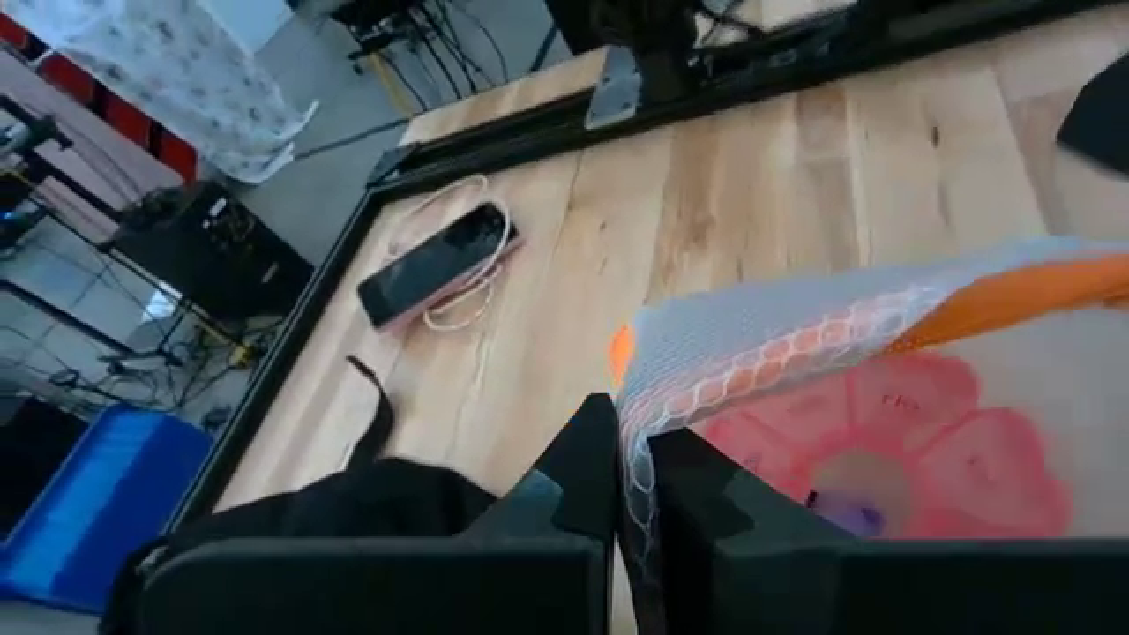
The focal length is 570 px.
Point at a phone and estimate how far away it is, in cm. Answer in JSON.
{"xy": [410, 284], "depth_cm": 49.9}
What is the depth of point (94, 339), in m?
2.684
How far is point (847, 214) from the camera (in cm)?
36.1
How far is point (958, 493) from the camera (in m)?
0.240
